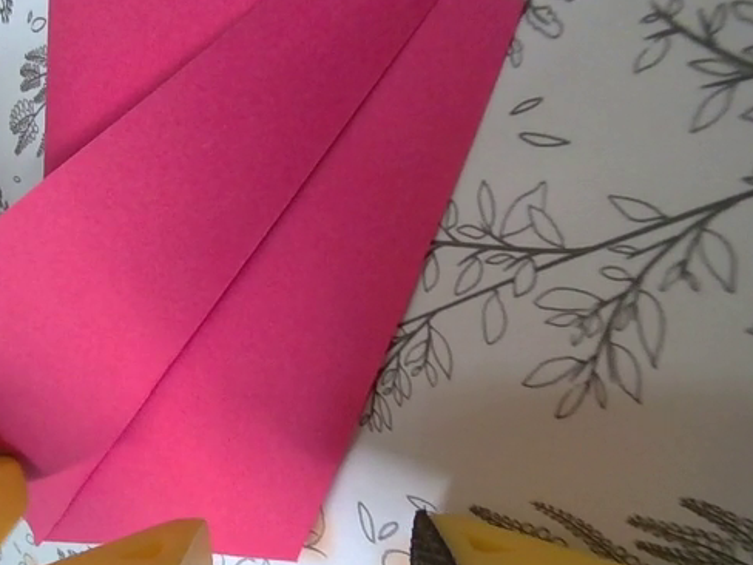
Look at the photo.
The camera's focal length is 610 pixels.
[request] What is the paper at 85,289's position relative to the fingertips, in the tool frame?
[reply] 44 mm to the left; 27 mm up; 38 mm forward.
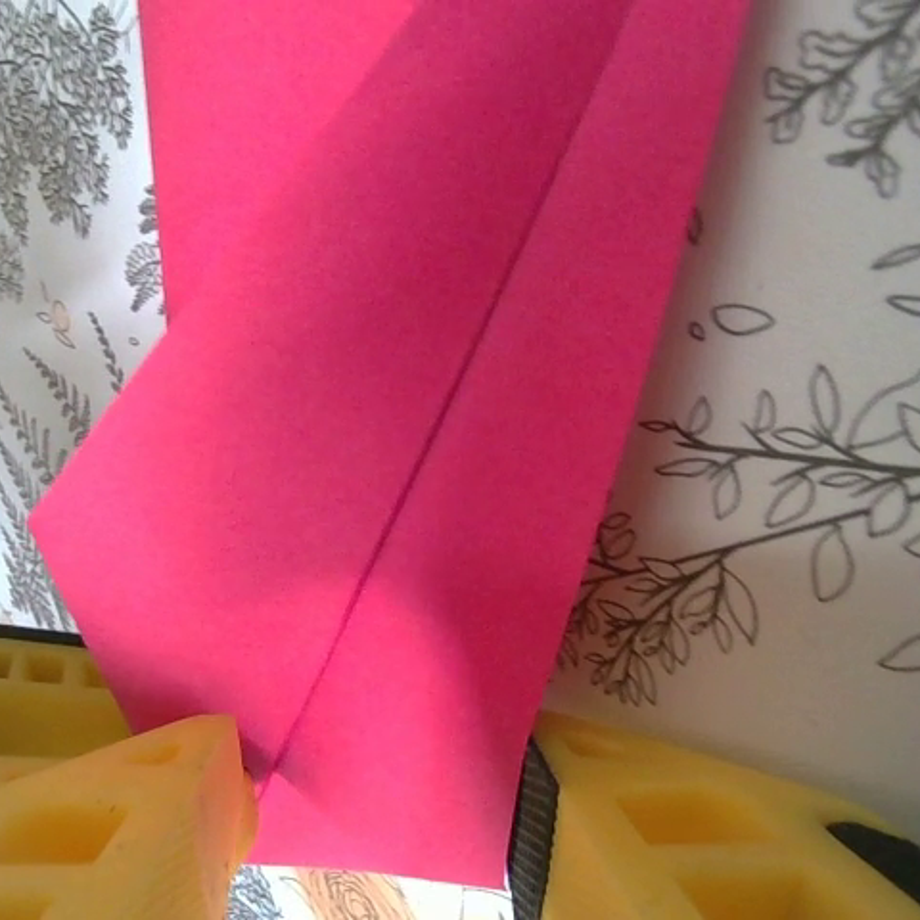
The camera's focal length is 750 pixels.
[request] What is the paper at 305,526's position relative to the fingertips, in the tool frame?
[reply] 8 mm to the left; 25 mm up; 12 mm forward.
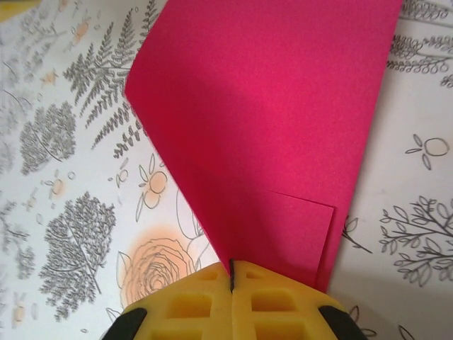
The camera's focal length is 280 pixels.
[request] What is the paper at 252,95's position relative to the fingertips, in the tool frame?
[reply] 8 mm to the right; 52 mm up; 40 mm forward.
